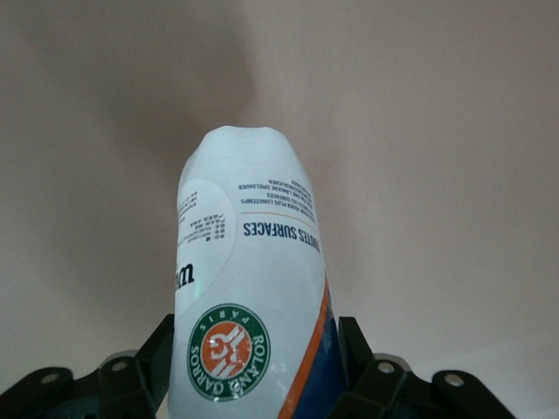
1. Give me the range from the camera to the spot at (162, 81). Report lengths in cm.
26.3 cm
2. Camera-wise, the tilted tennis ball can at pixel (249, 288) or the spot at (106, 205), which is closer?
The tilted tennis ball can at pixel (249, 288)
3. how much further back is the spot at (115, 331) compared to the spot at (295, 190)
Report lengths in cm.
24.9 cm
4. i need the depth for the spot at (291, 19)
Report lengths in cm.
25.3 cm
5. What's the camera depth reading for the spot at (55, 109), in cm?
26.3 cm
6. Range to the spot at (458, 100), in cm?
30.2 cm
